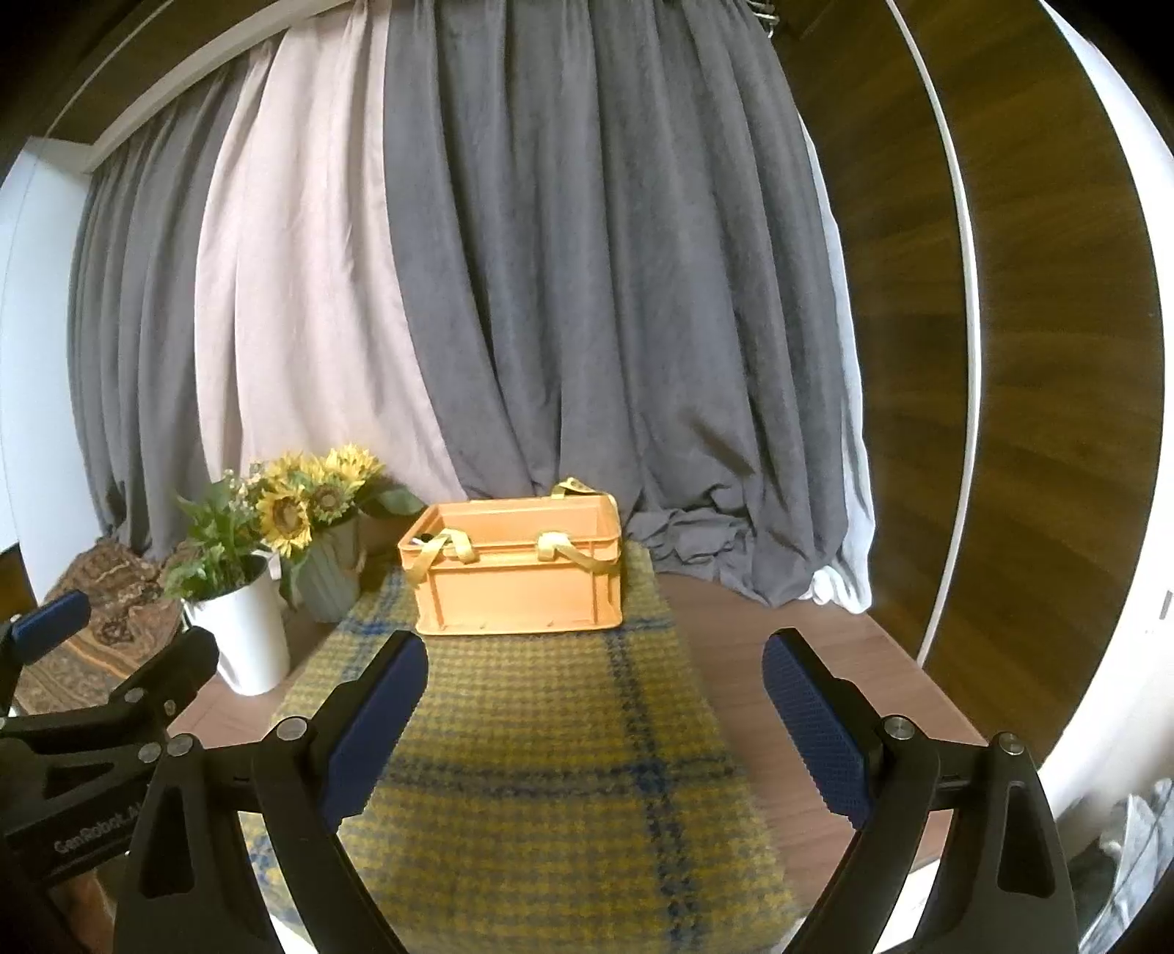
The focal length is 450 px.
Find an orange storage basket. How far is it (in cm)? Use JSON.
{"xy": [536, 564], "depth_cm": 55.8}
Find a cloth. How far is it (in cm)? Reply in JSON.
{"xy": [609, 243], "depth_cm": 62.3}
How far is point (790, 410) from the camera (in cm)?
54.5
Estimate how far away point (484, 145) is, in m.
0.52
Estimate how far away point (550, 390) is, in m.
0.70
